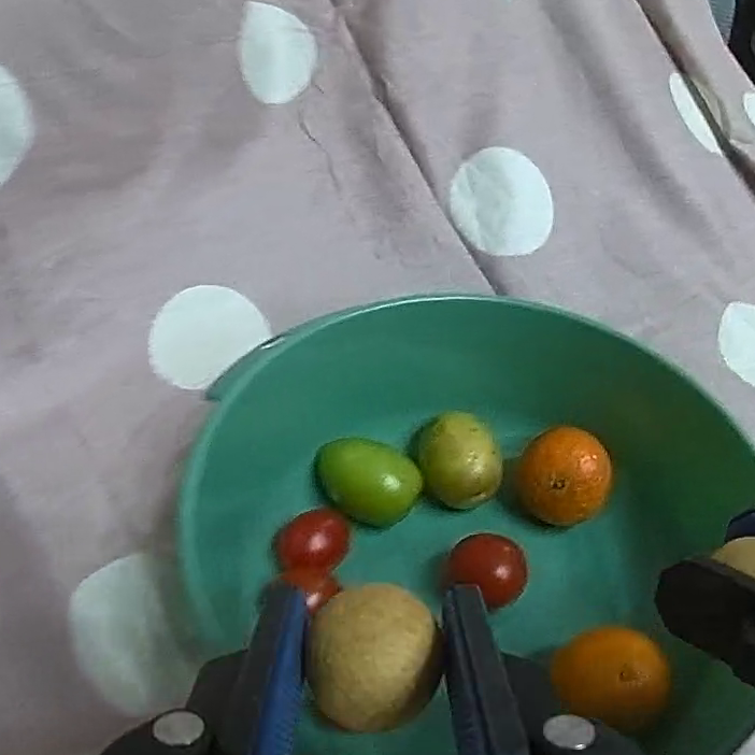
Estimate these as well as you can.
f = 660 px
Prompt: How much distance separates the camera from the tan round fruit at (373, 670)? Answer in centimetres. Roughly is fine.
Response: 10 centimetres

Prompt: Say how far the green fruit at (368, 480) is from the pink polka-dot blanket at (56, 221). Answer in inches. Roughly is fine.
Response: 8 inches

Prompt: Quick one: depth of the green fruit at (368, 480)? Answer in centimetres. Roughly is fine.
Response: 27 centimetres

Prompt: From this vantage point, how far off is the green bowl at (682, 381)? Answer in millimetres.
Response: 244 millimetres

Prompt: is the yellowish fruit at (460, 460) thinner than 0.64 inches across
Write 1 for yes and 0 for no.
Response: 0

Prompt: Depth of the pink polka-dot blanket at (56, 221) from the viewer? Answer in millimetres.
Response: 299 millimetres

